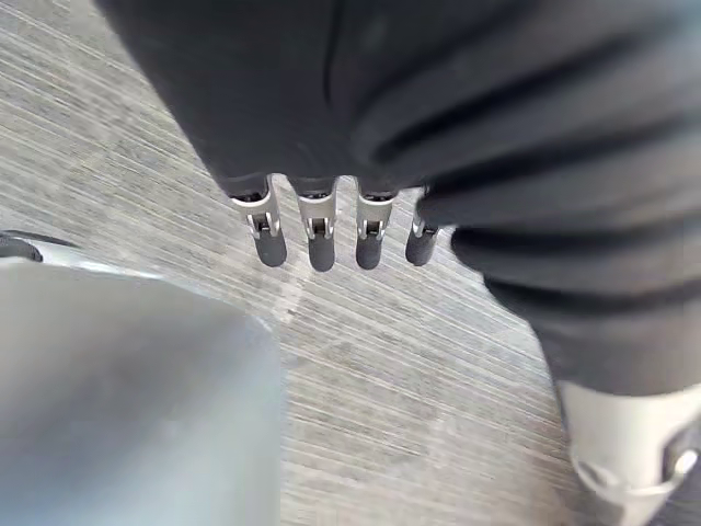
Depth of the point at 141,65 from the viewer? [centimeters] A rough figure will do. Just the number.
7
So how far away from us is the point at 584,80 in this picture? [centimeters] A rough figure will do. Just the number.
5
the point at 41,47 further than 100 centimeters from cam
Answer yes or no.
No
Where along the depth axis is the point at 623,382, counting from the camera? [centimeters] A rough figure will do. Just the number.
6
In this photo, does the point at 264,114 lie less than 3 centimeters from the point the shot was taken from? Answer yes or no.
No
